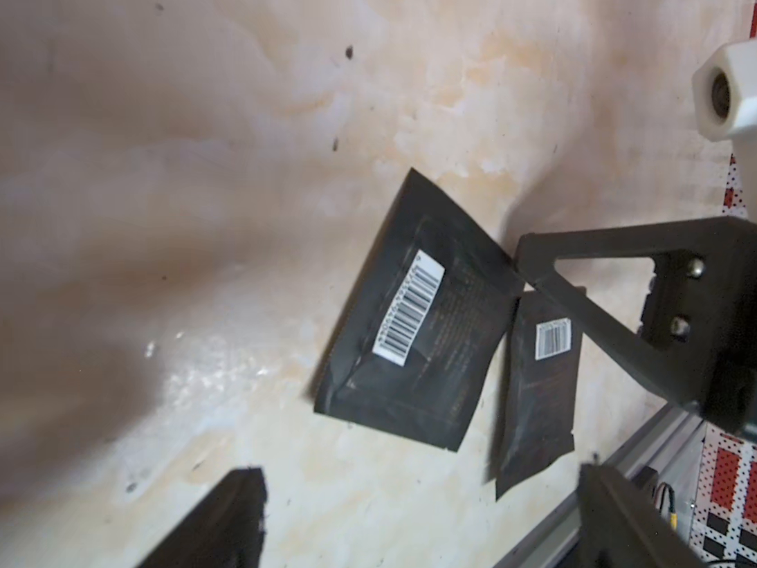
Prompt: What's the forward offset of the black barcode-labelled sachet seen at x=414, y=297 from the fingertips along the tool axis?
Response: 74 millimeters

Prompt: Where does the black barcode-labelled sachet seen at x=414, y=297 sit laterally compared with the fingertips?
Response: left: 1 millimeter

